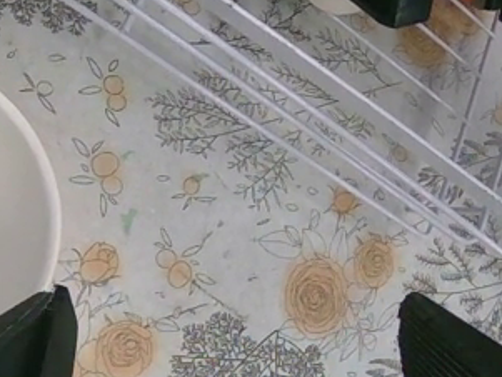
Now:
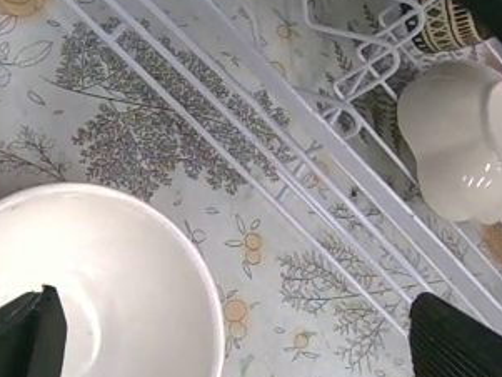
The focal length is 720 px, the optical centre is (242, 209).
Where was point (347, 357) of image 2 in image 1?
[250, 195]
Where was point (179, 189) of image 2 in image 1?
[10, 39]
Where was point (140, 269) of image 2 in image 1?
out of view
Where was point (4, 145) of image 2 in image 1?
out of view
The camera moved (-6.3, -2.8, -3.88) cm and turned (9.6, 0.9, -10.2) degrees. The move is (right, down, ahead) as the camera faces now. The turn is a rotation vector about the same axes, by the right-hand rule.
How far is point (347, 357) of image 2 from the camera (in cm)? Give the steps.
Match in image 1: (250, 195)
Lens distortion: small
With the camera's turn undone = (250, 195) rotated by (-9.6, -0.9, 10.2) degrees = (230, 316)
Parallax in x = 230 - 347 = -117 px
Pixels from centre = 230 - 242 = -12 px
Depth = (focal length * move right - pixels from centre * move ahead) / parallax = (720 * (-6.3) - (-12) * (-3.88)) / (-117) = (-4536 - 46.56) / (-117) = -4582.56 / (-117) = 39.2 cm
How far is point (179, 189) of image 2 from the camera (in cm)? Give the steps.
Match in image 1: (10, 39)
Lens distortion: small
With the camera's turn undone = (10, 39) rotated by (-9.6, -0.9, 10.2) degrees = (27, 123)
Parallax in x = 27 - 179 = -152 px
Pixels from centre = 27 - 242 = -215 px
Depth = (focal length * move right - pixels from centre * move ahead) / parallax = (720 * (-6.3) - (-215) * (-3.88)) / (-152) = (-4536 - 834.2) / (-152) = -5370.2 / (-152) = 35.3 cm
